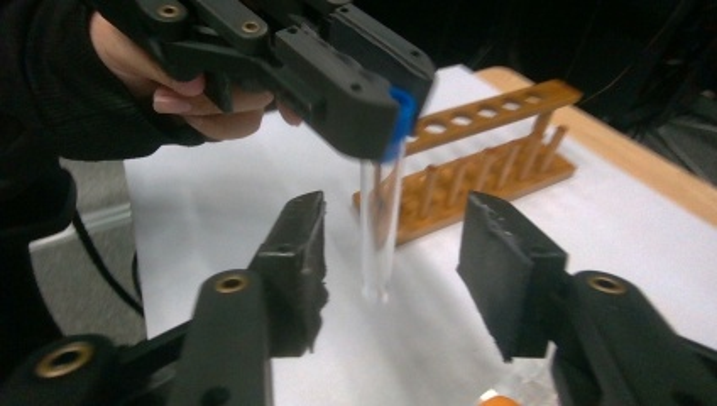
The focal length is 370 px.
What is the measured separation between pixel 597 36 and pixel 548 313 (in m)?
1.577

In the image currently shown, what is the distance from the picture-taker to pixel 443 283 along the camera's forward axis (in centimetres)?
31.2

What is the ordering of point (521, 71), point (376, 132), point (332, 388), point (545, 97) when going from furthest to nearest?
point (521, 71), point (545, 97), point (332, 388), point (376, 132)

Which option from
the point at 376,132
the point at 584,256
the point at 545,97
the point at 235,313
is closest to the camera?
the point at 235,313

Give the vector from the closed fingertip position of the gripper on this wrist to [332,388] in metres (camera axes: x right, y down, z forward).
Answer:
(-0.026, 0.121, 0.139)

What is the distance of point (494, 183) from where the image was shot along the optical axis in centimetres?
36.8

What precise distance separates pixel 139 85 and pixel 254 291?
167 mm

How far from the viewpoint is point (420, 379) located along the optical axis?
0.839 feet

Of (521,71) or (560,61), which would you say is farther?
(521,71)

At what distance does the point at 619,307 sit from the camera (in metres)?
0.060

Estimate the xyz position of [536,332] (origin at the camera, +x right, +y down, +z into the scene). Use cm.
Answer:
(3.7, 2.7, 7.6)

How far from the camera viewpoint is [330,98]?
10.1 cm

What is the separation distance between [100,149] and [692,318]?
436 millimetres

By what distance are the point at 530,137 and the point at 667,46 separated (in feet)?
4.473

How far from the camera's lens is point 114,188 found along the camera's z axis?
4.404ft

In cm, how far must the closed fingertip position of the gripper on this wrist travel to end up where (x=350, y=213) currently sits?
25.6

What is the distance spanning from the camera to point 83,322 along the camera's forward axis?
3.233ft

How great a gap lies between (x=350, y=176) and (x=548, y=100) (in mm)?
213

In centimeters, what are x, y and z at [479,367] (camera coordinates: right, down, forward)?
(8.7, 11.8, 26.2)

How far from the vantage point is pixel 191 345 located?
5.4cm

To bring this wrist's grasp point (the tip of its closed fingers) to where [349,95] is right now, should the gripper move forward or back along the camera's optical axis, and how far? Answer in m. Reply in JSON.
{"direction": "back", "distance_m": 0.017}

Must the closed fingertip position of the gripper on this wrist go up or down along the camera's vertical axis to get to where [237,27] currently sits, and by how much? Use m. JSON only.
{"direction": "up", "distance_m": 0.057}

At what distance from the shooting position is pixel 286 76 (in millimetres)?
108

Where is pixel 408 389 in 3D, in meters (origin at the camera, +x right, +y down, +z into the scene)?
(0.035, 0.129, 0.251)

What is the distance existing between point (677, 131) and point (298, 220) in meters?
2.068

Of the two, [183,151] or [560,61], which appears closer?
[183,151]

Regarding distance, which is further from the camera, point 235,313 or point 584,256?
point 584,256
